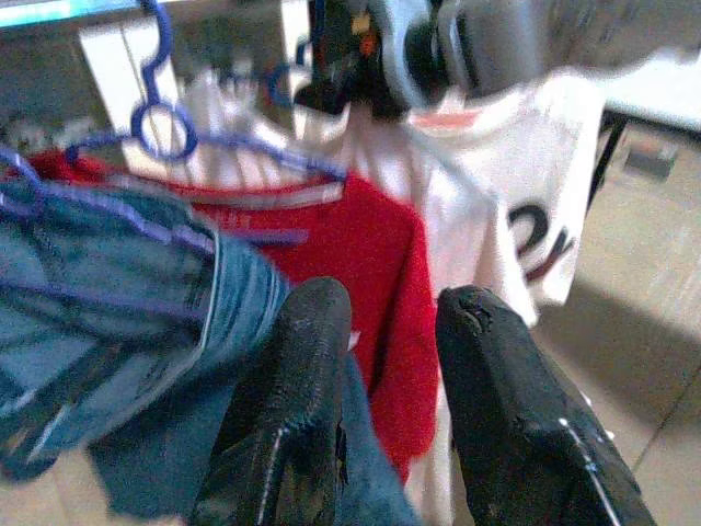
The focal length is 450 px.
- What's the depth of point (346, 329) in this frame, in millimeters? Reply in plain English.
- The z-distance from the camera to point (346, 329) is 82mm.
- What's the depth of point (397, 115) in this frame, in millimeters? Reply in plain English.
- The z-distance from the camera to point (397, 115) is 309mm.
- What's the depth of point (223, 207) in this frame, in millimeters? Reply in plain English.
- The z-distance from the camera to point (223, 207) is 292mm.
